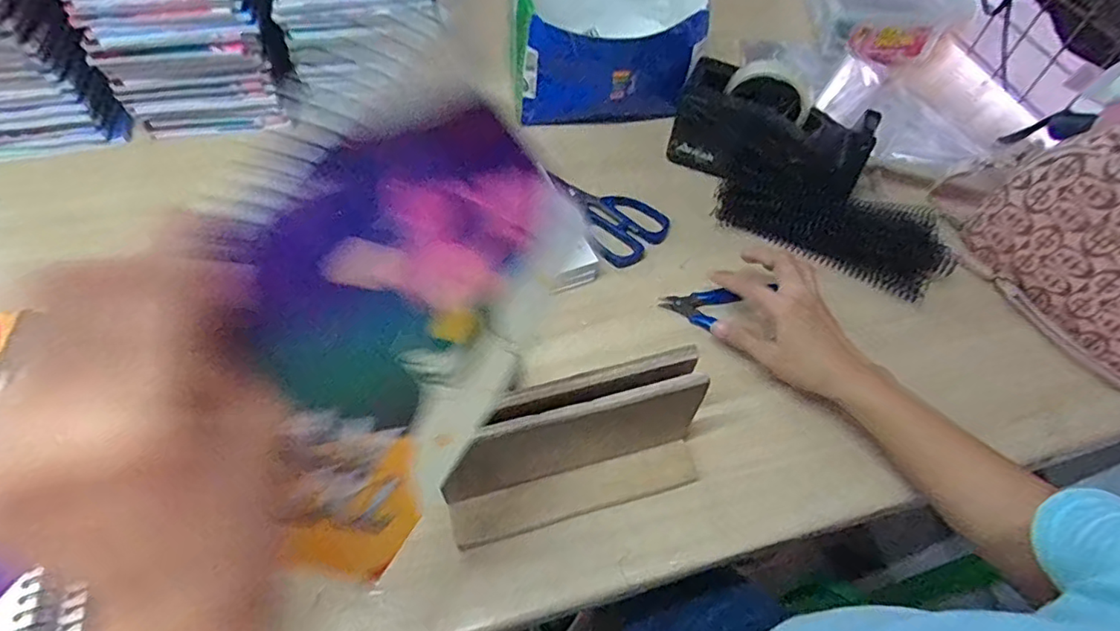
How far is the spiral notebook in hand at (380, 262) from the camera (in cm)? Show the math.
Opposite edges: (532, 155), (280, 556)
True span ≈ 18.3 cm
Apparent span = √((532 - 280)² + (556 - 155)²) = 474 px
Focal length ≈ 590 px
Distance from the camera = focal length · true span / apparent span = 590 · 18.3 / 474 = 22.8 cm
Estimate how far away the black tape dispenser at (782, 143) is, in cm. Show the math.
Opposite edges: (678, 106), (865, 166)
True span ≈ 20.4 cm
Apparent span = √((865 - 678)² + (166 - 106)²) = 196 px
Distance from the camera = focal length · true span / apparent span = 590 · 20.4 / 196 = 61.4 cm
